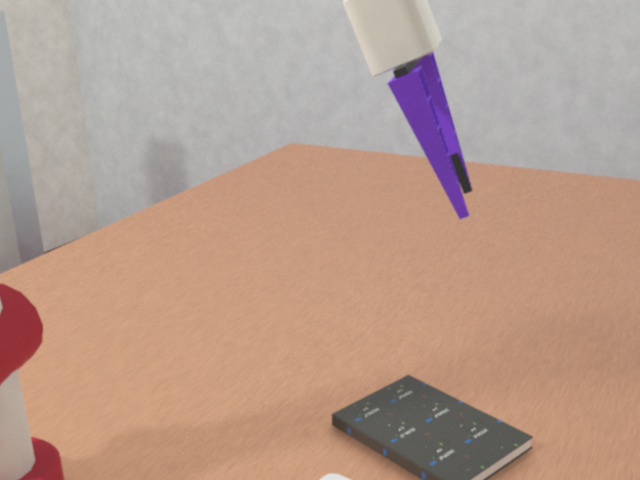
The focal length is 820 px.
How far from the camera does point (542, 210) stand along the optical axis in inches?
64.52

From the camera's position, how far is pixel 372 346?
1124 mm

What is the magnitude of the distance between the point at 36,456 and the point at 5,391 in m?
0.103

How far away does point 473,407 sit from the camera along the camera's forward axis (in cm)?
94.3

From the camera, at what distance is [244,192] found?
1.810 meters

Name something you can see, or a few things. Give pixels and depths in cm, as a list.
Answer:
- book (433, 435): 89.4 cm

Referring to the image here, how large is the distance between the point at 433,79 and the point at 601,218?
104.2cm

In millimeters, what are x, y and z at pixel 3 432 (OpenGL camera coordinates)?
(-303, -184, -792)

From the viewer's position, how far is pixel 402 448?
873 mm

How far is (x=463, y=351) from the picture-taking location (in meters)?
1.101

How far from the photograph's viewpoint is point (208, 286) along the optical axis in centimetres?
133.2

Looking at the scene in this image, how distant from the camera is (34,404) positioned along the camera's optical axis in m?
1.011

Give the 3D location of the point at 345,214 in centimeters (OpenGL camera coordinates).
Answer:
(5.1, 5.0, -164.8)
